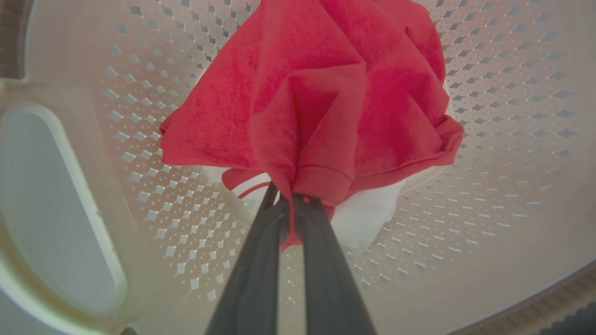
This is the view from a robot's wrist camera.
Is it the point at (526, 201) or the basket located at (512, 117) that's closer to the camera? Return JSON.
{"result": "point at (526, 201)"}

Which of the point at (497, 175) and the point at (184, 30) is at the greater distance from the camera? Return JSON.
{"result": "point at (497, 175)"}

What is the depth value of the point at (424, 197) in millimetres? No need to be exact. Return JSON.
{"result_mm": 231}

How much farther than the point at (499, 20) is the point at (473, 120) from the camera in millimetres? No need to be exact. Return JSON.
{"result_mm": 55}

How far away from the viewer does the point at (487, 217) sit in millimetres? No need to be exact. Return JSON.
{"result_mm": 176}

What is the Euclidean distance between the point at (473, 120) and the basket located at (512, 117) in millimetres? No need to be exact. Return JSON.
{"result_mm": 39}

Measure the point at (487, 217) to the point at (184, 30), straight line. (in millimetres) No need to be exact. Return JSON.
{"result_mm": 269}

